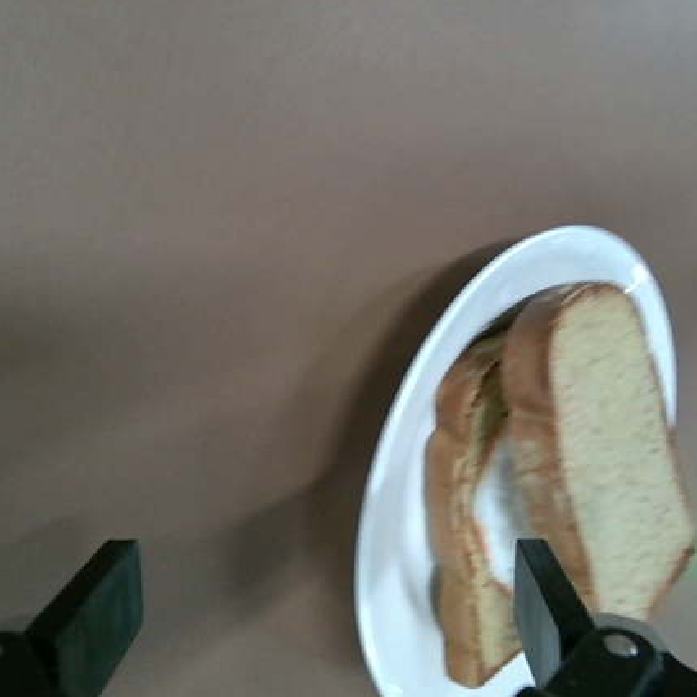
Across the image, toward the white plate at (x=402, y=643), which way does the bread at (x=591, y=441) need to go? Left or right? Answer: Left.
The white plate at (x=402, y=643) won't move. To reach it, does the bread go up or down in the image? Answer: Down.
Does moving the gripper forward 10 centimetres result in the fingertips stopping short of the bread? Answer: No.
